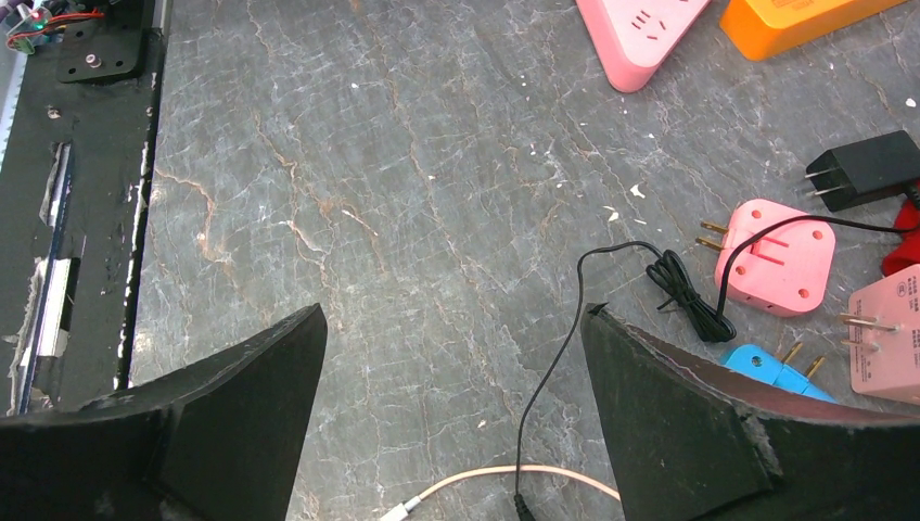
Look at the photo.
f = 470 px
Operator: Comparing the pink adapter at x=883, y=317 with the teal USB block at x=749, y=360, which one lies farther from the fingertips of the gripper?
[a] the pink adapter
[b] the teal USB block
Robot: a
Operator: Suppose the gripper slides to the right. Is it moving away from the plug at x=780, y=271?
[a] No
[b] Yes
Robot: a
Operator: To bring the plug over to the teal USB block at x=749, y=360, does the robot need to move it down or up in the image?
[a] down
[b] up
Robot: a
